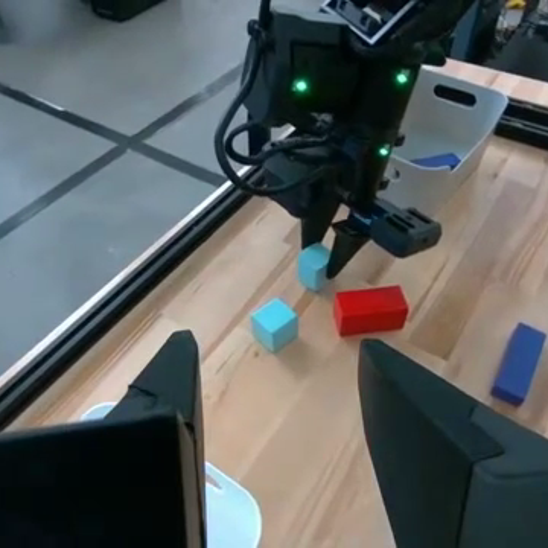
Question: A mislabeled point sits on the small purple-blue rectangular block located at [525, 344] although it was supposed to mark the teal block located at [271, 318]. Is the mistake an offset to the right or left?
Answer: Right.

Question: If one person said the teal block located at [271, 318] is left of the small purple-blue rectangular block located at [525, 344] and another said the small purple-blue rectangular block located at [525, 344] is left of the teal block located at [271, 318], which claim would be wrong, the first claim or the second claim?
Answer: The second claim.

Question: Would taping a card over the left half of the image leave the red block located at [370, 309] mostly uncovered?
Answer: Yes.

